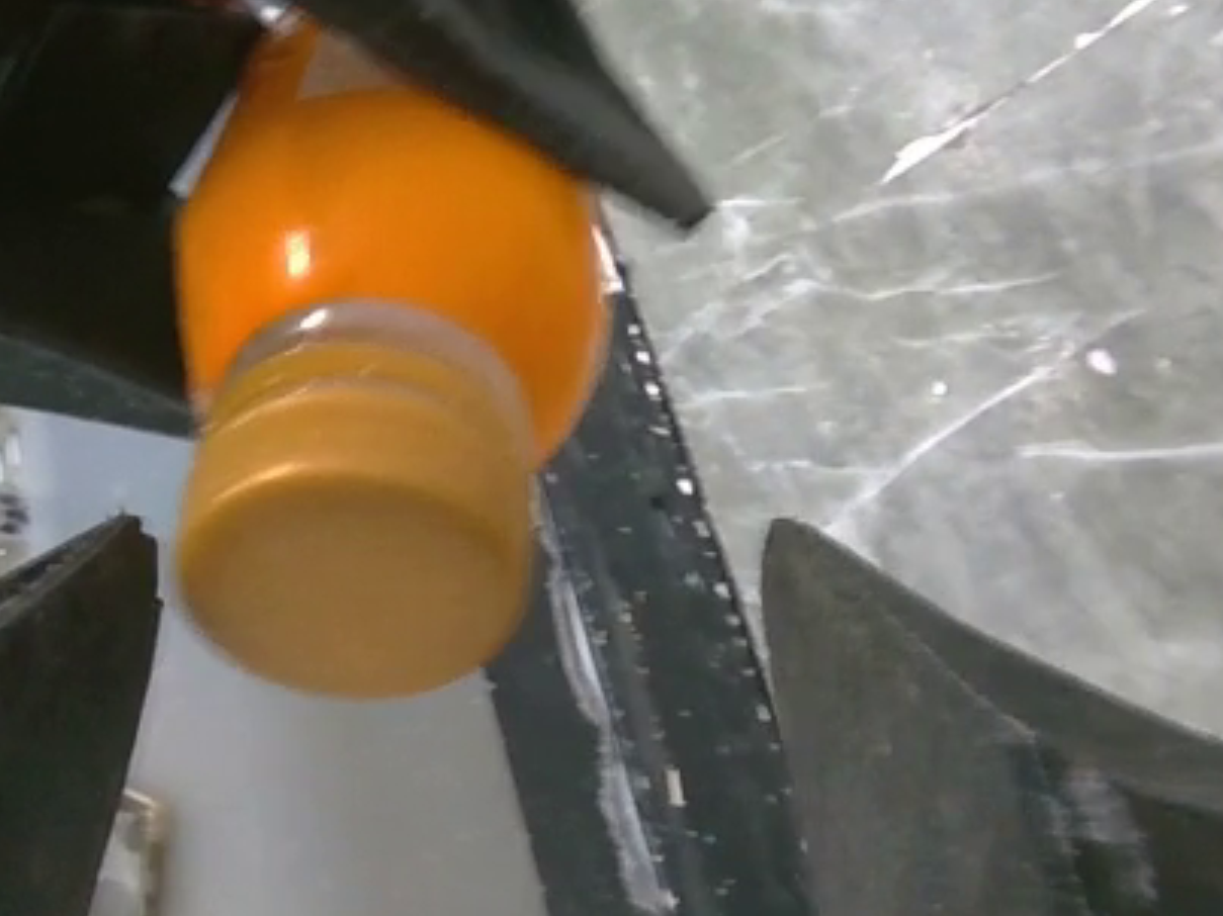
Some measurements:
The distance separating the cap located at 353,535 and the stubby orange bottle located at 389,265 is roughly 3.5 cm.
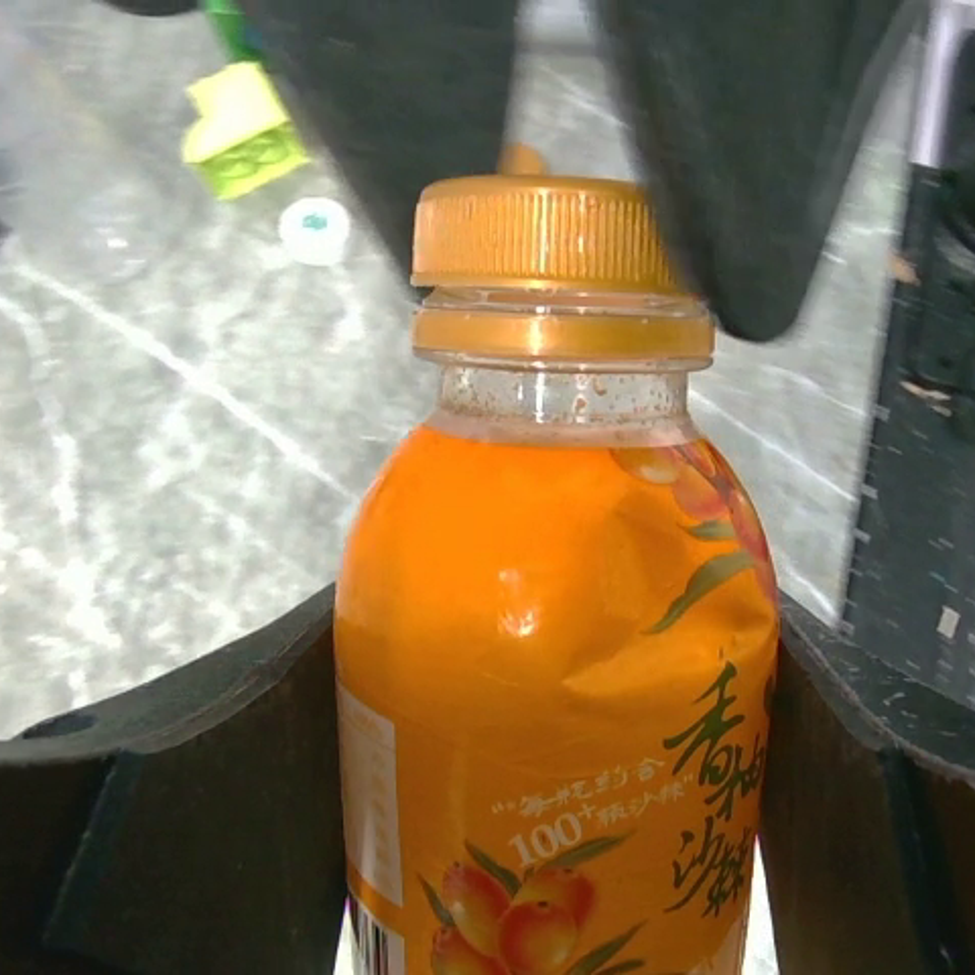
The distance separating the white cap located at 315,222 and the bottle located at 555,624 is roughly 35.0 cm.
